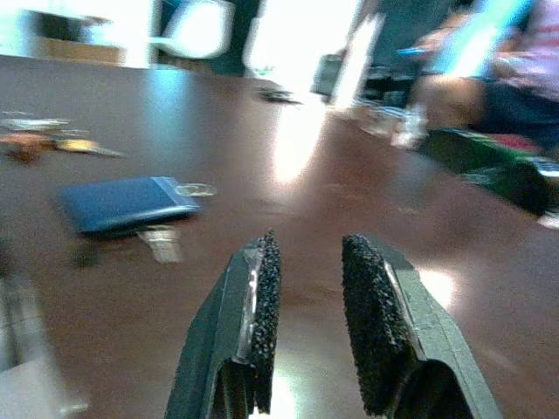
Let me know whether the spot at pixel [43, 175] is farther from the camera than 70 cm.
No

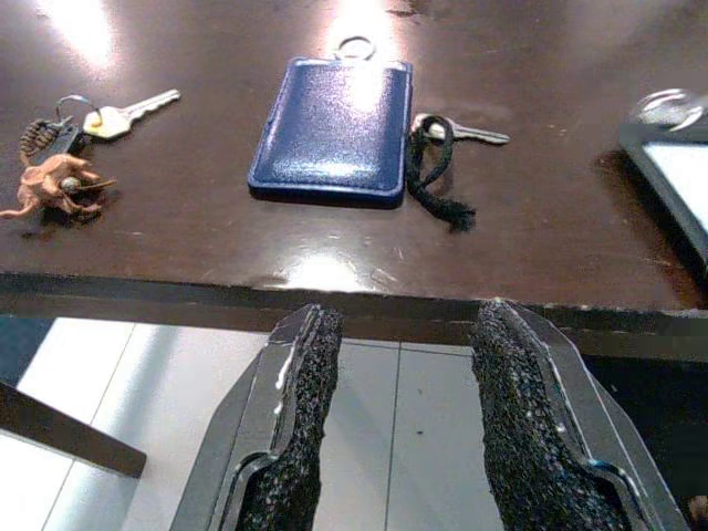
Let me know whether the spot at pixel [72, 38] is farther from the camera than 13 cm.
Yes

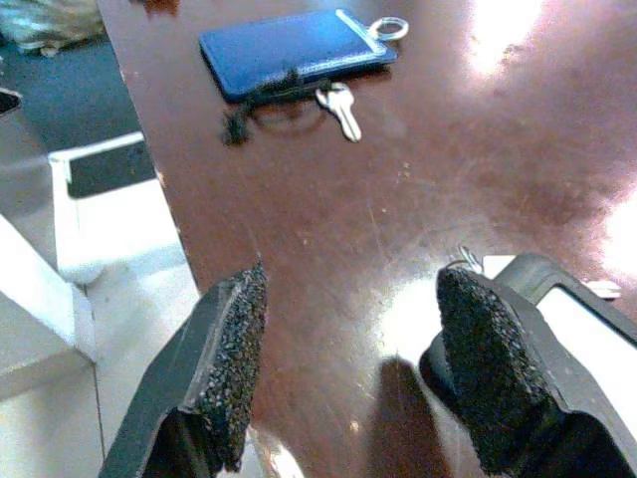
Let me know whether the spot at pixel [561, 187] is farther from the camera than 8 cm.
Yes

